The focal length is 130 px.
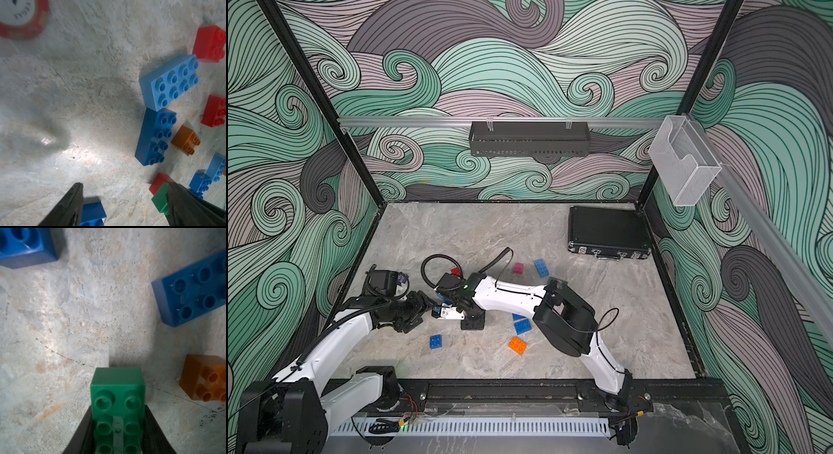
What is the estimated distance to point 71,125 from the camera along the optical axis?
0.113 metres

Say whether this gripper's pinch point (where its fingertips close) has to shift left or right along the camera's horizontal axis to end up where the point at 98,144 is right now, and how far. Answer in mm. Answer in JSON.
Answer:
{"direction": "left", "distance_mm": 24}

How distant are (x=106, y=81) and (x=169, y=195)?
9.8cm

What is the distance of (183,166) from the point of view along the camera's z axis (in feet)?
0.782

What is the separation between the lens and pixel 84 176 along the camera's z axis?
0.137 m

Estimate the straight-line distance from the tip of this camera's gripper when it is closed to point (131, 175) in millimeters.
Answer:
86

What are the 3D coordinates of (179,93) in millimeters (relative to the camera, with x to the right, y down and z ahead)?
(69, -19, 126)

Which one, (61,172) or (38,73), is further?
(61,172)

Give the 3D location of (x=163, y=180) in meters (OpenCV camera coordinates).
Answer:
(0.080, 0.100, 0.191)

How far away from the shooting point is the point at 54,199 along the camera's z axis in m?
0.129

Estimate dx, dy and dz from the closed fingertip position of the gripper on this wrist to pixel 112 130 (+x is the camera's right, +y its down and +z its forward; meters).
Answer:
(-0.010, -0.034, 0.040)

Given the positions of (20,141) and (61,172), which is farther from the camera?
(61,172)

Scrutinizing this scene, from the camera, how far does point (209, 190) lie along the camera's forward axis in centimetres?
36.9

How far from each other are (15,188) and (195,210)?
132 mm

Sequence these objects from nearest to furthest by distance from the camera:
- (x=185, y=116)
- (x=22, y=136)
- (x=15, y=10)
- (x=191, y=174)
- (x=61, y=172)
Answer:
(x=15, y=10) → (x=22, y=136) → (x=61, y=172) → (x=185, y=116) → (x=191, y=174)

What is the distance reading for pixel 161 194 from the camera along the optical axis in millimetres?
175

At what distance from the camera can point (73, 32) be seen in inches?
3.68

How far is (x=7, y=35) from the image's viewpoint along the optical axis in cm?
7.9

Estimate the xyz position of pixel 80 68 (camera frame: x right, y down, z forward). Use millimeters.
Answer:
(-25, -33, 102)

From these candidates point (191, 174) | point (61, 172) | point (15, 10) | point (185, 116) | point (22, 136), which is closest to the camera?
point (15, 10)

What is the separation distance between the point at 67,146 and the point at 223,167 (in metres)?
0.371

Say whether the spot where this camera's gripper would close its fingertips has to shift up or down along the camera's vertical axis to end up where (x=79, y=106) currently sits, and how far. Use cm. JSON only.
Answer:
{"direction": "up", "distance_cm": 5.7}

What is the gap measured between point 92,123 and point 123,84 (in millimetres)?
46

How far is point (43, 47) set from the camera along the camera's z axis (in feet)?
0.292

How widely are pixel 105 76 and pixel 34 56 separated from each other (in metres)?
0.051

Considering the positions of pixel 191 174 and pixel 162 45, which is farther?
pixel 191 174

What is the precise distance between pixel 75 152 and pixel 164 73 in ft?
0.358
